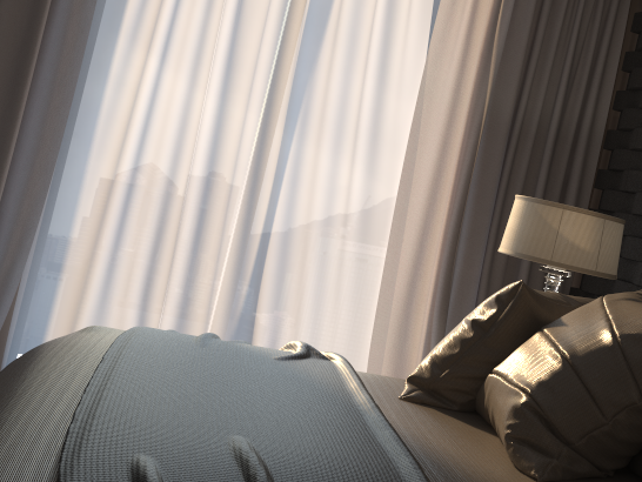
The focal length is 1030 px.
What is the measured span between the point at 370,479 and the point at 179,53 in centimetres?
305

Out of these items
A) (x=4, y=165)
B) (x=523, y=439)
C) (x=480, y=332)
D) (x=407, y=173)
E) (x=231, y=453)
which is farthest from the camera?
(x=407, y=173)

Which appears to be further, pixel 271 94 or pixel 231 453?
pixel 271 94

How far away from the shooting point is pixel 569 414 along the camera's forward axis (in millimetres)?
2145

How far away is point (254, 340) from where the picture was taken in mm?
4799

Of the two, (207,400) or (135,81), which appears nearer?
(207,400)

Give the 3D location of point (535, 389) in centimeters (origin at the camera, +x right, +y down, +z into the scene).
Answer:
(46, 32, 219)

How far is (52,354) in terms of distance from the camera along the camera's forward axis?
8.65ft

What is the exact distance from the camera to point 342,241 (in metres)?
4.82

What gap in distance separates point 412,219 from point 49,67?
5.51 ft

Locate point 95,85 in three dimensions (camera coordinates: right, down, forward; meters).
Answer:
(-0.91, -0.65, 4.48)

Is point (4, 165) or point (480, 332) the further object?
point (4, 165)

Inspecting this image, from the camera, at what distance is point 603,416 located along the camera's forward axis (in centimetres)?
213

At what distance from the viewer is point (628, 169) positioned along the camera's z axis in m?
4.56

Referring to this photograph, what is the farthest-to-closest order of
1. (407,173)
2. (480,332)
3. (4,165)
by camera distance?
(407,173)
(4,165)
(480,332)

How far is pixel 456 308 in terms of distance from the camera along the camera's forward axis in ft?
16.0

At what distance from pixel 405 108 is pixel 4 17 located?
5.63ft

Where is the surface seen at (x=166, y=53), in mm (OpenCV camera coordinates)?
(-639, -794, 4524)

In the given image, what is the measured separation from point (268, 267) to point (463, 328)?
2.20m

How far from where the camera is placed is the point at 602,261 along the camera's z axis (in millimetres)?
3671

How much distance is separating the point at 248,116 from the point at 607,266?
5.91ft

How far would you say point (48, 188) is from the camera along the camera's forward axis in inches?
173

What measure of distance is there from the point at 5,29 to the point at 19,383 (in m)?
2.33
